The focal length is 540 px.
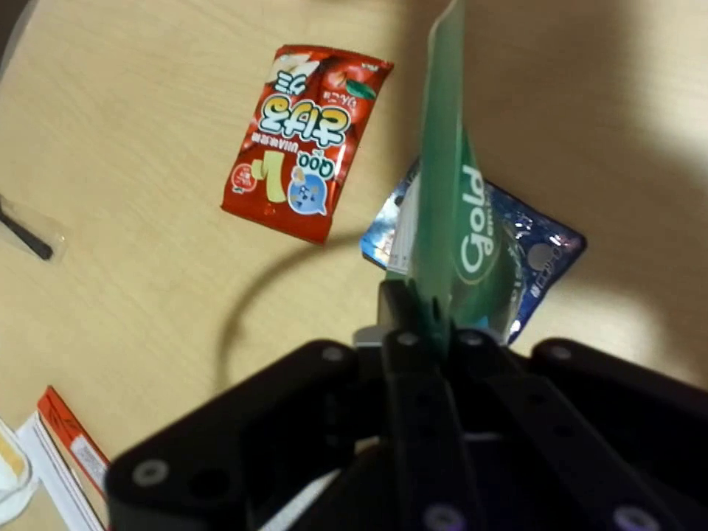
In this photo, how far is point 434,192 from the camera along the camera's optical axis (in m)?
0.141

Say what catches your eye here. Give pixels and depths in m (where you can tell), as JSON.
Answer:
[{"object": "red packet", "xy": [307, 144], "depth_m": 0.404}, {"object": "clear-wrapped spoon", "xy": [17, 231]}, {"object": "blue packet", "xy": [539, 231], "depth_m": 0.351}]

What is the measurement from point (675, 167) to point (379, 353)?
287mm

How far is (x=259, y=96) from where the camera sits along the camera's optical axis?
44.7 cm

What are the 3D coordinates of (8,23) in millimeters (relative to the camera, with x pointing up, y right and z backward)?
(508, -724, -1086)

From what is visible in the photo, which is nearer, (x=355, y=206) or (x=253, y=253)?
(x=355, y=206)

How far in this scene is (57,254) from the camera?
503 millimetres

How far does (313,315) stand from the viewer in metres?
0.401

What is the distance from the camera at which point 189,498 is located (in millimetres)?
83

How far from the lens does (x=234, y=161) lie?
44.6 cm

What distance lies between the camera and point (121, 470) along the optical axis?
0.084 metres

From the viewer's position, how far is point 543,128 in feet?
1.195

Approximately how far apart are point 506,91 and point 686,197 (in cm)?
12.8

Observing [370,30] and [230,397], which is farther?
[370,30]

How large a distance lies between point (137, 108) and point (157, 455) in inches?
18.72

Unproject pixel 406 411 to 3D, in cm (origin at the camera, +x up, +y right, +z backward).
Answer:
(-2.6, 0.9, -9.6)

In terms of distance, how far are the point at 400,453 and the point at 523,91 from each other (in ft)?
1.113

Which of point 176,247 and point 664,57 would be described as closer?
point 664,57
